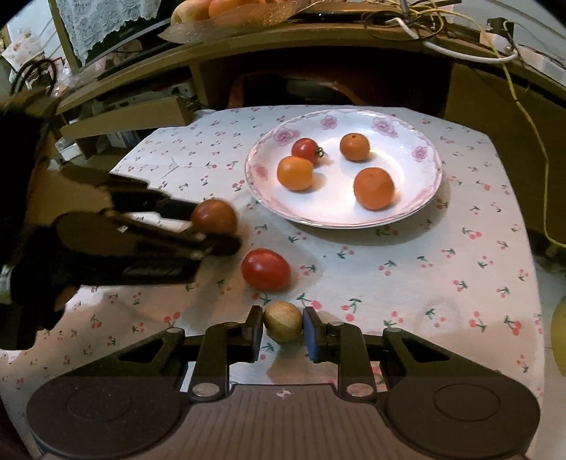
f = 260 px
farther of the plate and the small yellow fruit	the plate
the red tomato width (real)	35 millimeters
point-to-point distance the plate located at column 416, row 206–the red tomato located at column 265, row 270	117 millimeters
